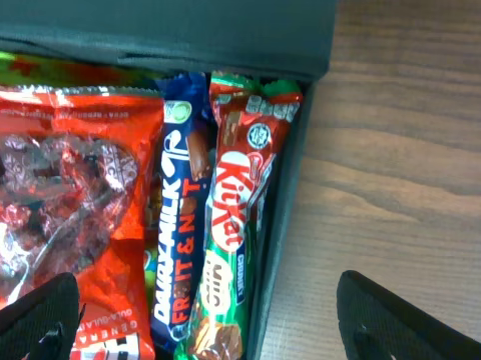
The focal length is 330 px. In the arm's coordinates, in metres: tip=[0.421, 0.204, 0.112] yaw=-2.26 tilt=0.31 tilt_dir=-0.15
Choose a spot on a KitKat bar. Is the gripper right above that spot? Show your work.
KitKat bar: at (236, 201)
Going straight down, the gripper lands at: (218, 249)
Gap right in the picture ≈ 0.007 m
Gap up in the picture ≈ 0.020 m
Picture right, in the arm's axes = (cos(yaw), sin(yaw)) = (cos(-2.26), sin(-2.26)) = (-0.636, -0.772)
Picture up, in the arm's axes = (-sin(yaw), cos(yaw)) = (0.772, -0.636)
Move = gap right · picture right + gap up · picture up = 0.007 · (-0.636, -0.772) + 0.020 · (0.772, -0.636) = (0.011, -0.018) m
New position = tip + move = (0.421, 0.204) + (0.011, -0.018) = (0.432, 0.186) m
Distance to move = √(0.011² + (-0.018)²) = 0.021 m
Lined up (within 0.02 m)? 0.021 ≥ 0.02, so no
